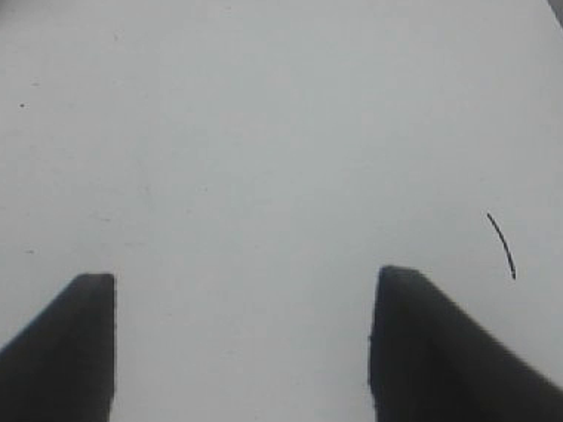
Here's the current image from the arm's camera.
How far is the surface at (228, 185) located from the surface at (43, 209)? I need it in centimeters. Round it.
They're about 11 cm apart.
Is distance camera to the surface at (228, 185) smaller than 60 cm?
Yes
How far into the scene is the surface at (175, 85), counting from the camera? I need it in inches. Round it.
Depth: 19 in.
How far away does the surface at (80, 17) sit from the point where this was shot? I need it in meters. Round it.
Roughly 0.51 m from the viewpoint.
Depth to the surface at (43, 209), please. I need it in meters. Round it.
Roughly 0.42 m from the viewpoint.
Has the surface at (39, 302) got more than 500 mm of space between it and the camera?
No
